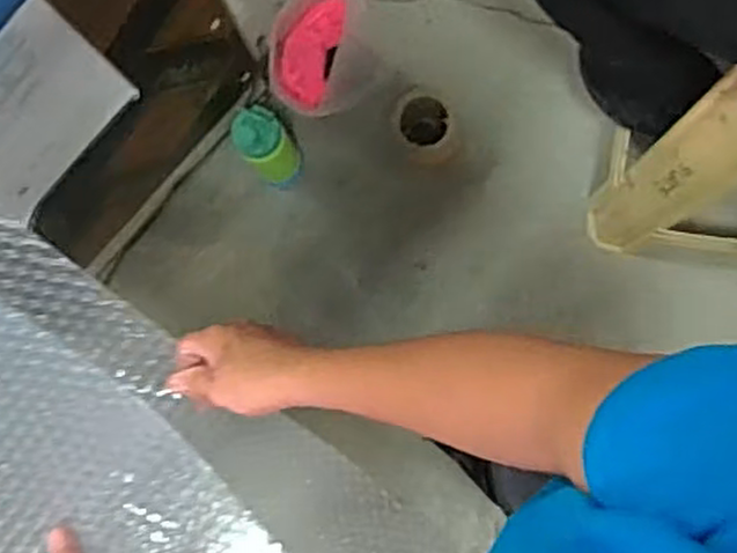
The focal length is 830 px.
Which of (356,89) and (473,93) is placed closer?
(356,89)

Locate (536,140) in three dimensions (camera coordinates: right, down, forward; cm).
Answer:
(26.9, -21.8, 133.2)

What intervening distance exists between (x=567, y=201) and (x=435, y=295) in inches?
10.14

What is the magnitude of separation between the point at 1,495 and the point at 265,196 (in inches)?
32.22

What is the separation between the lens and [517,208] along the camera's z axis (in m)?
1.320

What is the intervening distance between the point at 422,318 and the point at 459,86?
15.10 inches

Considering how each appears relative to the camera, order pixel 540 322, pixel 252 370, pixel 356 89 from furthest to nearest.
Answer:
pixel 540 322
pixel 356 89
pixel 252 370

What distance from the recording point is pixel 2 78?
0.737m

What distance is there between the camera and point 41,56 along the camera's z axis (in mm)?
754

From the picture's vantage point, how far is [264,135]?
1158 mm

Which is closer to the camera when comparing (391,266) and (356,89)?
(356,89)

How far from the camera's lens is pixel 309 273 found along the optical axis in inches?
53.98

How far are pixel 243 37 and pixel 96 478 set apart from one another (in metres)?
0.676

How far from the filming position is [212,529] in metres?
0.593

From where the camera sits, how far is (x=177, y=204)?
134.4 centimetres

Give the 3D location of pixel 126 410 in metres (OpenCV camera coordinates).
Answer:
(-0.177, 0.098, 0.605)

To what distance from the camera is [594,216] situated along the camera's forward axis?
129.1 cm

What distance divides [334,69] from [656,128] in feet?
1.410

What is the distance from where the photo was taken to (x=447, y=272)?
1.358 metres

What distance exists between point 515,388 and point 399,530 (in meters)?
0.446

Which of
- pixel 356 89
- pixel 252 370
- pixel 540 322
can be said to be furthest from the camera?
pixel 540 322

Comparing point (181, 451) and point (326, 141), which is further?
point (326, 141)

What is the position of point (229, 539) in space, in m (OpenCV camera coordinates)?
(-0.100, 0.189, 0.596)
